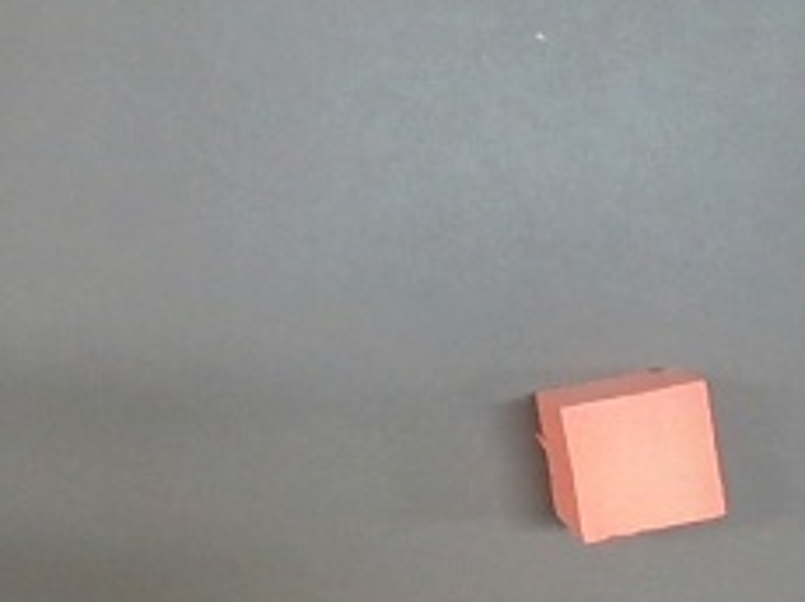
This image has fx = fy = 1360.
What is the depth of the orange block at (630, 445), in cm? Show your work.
True size ≈ 6.4 cm
Edge pixels: (618, 379), (646, 531)
Size in pixels = √((646 - 618)² + (531 - 379)²) = 155 px
Depth = focal length × true size / size in pixels = 1360 × 6.4 / 155 = 56.2 cm
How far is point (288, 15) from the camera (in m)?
0.60
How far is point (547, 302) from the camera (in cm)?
61.3
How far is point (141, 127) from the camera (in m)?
0.60
